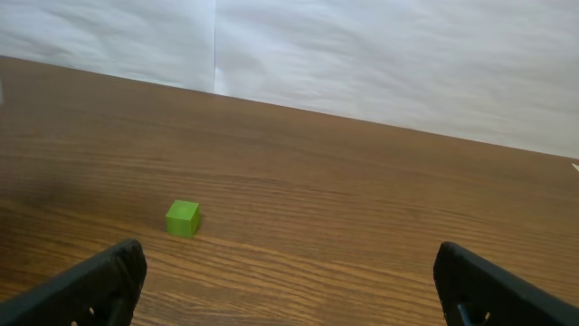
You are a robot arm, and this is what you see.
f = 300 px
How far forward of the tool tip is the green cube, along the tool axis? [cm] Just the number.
16.6
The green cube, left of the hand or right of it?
left
